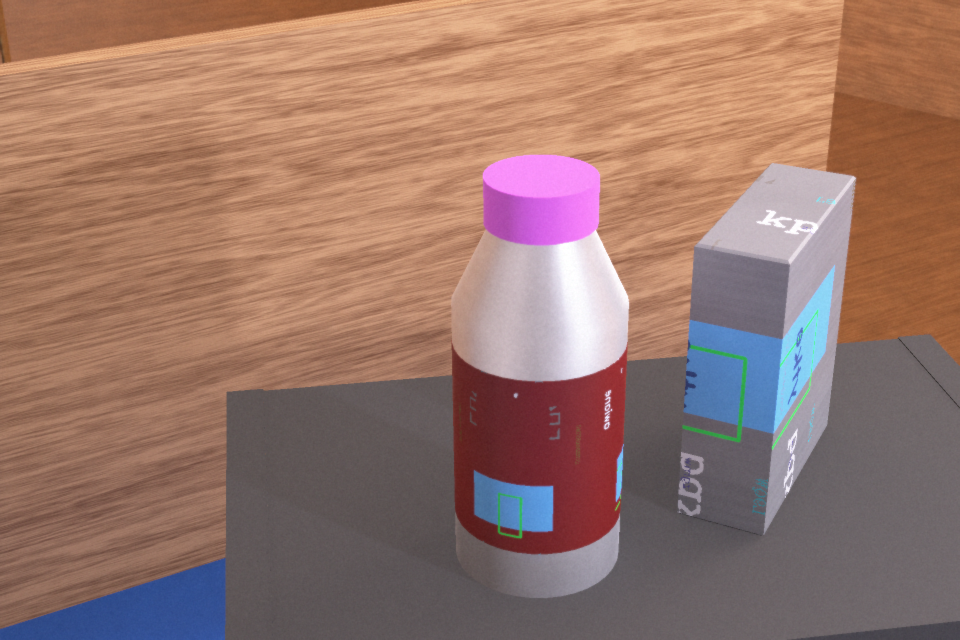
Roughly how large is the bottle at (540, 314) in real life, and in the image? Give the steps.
True size ≈ 12.3 cm
Endpoints: (540, 155), (540, 597)
Apparent size = 597 - 155 = 442 px
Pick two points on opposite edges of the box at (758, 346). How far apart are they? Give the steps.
True size ≈ 11.3 cm
Endpoints: (738, 528), (780, 164)
Apparent size = sqrt((780 - 738)^2 + (528 - 164)^2) = 366 px
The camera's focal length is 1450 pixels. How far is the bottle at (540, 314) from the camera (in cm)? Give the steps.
Depth = focal length * true size / apparent size = 1450 * 12.3 / 442 = 40.4 cm
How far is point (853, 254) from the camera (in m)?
2.79
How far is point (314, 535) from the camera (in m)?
0.43
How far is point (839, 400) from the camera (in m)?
0.50
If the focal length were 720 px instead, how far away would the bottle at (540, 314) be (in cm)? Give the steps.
Depth = focal length * true size / apparent size = 720 * 12.3 / 442 = 20.0 cm
